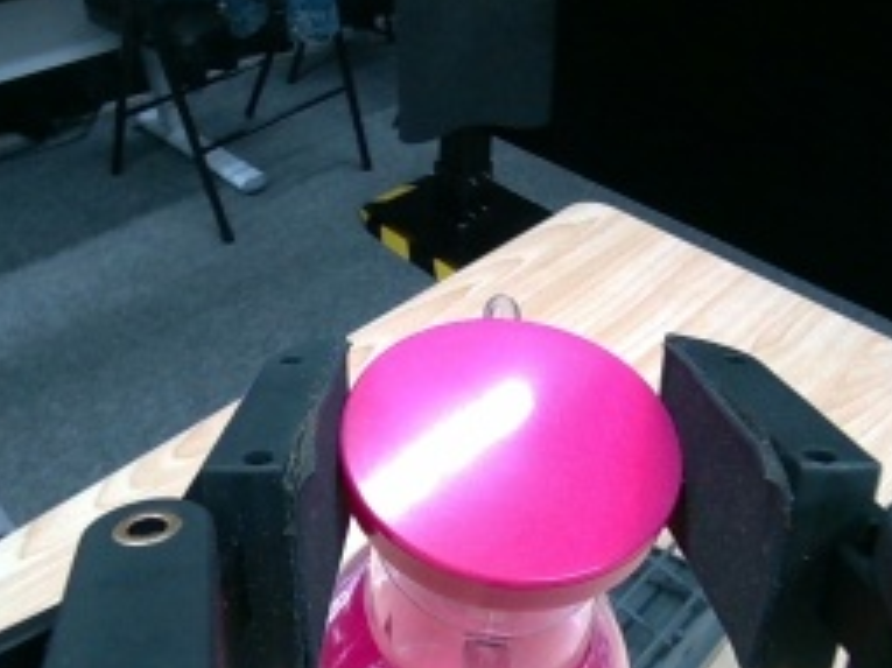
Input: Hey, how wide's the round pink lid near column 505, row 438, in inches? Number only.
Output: 1.5
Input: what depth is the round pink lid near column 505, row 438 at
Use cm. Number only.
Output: 8.9
